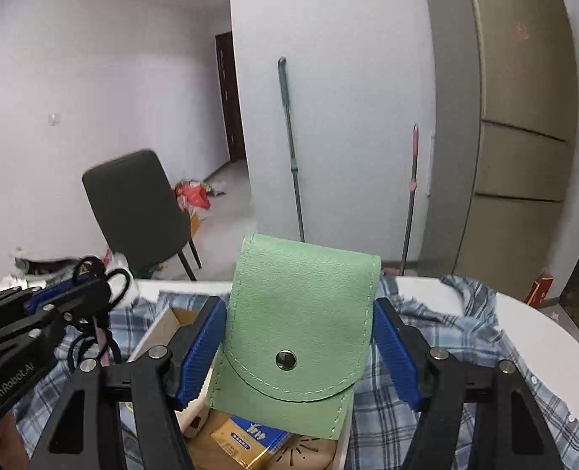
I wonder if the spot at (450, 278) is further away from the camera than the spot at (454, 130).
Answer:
no
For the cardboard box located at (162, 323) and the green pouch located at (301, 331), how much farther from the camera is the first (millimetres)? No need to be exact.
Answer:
181 millimeters
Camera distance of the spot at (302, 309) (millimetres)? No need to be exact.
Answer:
115 millimeters
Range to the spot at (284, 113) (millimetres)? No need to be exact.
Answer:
1134 millimeters
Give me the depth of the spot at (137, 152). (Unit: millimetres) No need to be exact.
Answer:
838 millimeters
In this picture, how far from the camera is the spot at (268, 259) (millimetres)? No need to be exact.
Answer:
123 millimeters
